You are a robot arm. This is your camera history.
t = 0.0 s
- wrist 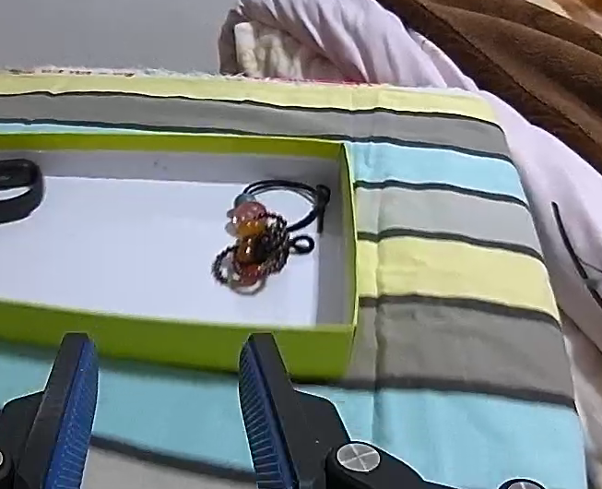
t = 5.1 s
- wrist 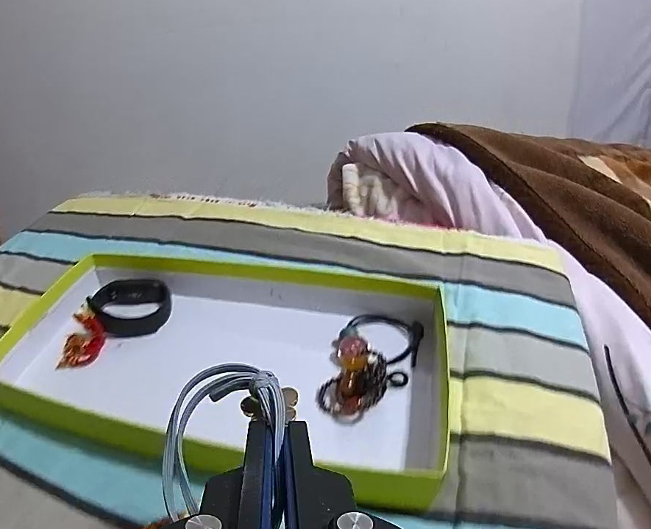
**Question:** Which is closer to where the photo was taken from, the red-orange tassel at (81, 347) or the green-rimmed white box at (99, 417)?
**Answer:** the green-rimmed white box

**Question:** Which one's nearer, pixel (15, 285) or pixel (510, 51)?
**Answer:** pixel (15, 285)

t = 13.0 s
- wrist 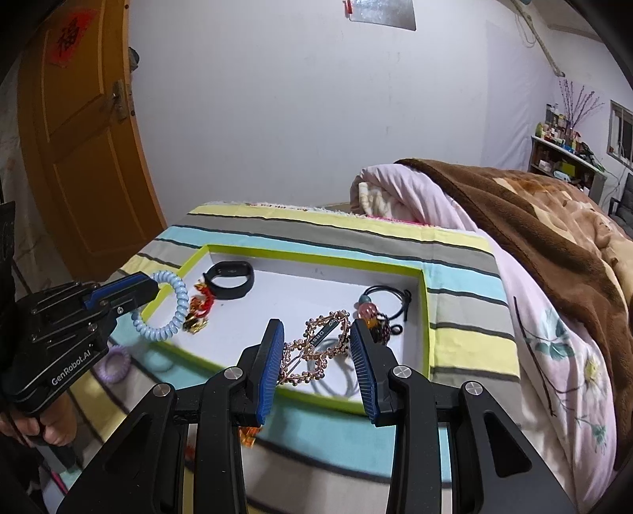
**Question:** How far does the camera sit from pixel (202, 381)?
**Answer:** 0.189 meters

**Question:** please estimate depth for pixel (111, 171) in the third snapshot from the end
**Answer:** 0.354 meters

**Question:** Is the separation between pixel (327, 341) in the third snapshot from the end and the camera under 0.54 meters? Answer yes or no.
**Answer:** yes

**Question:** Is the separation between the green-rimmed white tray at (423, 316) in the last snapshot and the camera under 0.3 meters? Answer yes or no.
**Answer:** yes

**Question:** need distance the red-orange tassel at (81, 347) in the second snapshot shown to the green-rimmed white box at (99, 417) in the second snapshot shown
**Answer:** 0.094 meters

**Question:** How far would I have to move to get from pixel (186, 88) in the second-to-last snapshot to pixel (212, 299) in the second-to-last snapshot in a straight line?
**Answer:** 1.070 meters

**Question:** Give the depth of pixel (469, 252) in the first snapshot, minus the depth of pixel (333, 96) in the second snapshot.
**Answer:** -1.024 meters

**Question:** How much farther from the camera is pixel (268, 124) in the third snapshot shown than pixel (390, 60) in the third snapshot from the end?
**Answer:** 0.487 meters

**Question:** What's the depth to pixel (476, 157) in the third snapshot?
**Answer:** 1.309 meters

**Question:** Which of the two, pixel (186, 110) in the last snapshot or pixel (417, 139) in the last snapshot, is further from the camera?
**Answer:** pixel (417, 139) in the last snapshot

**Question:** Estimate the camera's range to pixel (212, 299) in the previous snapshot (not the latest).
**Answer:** 0.334 meters

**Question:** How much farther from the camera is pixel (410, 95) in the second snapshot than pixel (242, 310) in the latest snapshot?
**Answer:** 1.137 meters

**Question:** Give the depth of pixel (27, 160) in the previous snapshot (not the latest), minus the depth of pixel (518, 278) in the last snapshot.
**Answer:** 0.858 meters

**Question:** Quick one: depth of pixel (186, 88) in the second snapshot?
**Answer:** 1.204 meters

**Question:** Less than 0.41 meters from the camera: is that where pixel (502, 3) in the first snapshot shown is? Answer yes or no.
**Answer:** no

